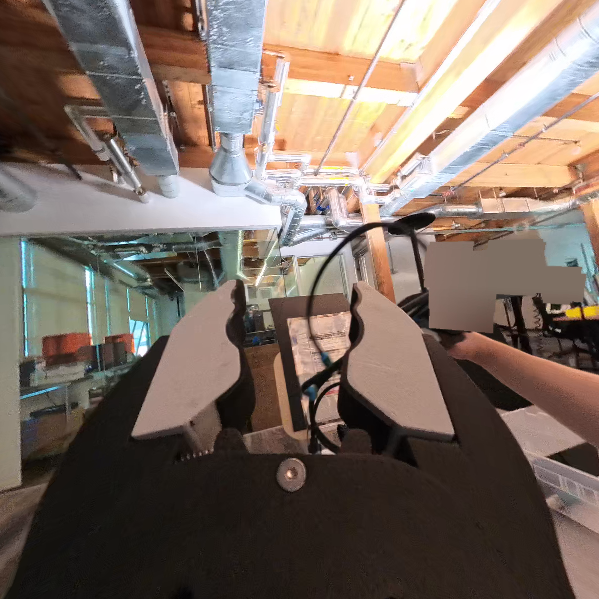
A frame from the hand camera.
From where this photo was taken, how far away is the spot at pixel (63, 125)?
2.55m
How far is the spot at pixel (402, 81) to the spot at pixel (467, 41)?
0.56m
Work out how far the spot at pixel (262, 193) is from the camera's viewpoint.
2.95m
